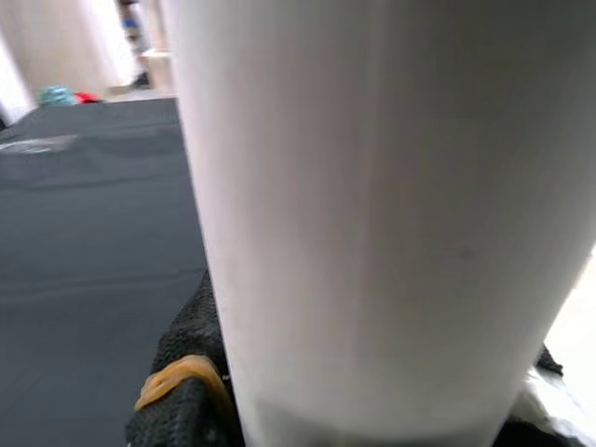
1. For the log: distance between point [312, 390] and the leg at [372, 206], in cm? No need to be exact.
3 centimetres.
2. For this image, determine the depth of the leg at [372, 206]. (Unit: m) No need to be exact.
0.05 metres.
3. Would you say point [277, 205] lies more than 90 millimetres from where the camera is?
No.
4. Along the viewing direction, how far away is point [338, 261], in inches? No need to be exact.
2 inches.
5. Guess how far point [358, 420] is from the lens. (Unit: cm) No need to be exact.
6 centimetres.
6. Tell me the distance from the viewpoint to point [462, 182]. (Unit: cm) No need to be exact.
4 centimetres.
